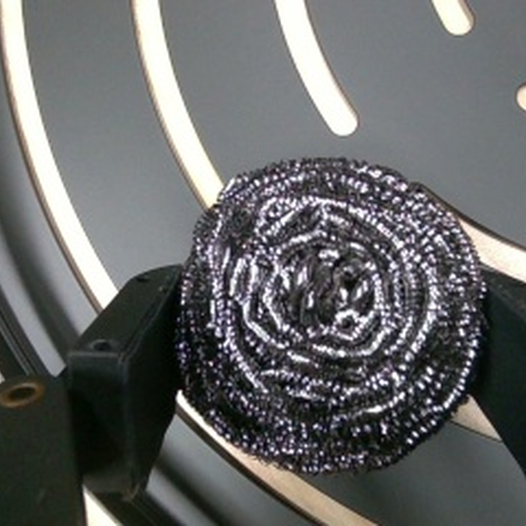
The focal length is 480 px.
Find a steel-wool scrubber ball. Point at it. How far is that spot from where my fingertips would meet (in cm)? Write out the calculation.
Where the fingertips would meet: at (312, 299), depth ≈ 11.2 cm
Steel-wool scrubber ball: at (336, 290), depth ≈ 6.9 cm
Ahead = object depth − fingertip depth = 6.9 − 11.2 = -4.3 cm
Right of the fingertips ≈ 0.0 cm
Down from the fingertips ≈ -0.4 cm
Distance = √(ahead² + right² + down²) = √((-4.3)² + 0.0² + (-0.4)²) = 4.3 cm
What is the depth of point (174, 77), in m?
0.131
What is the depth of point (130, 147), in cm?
13.1
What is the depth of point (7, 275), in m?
0.132
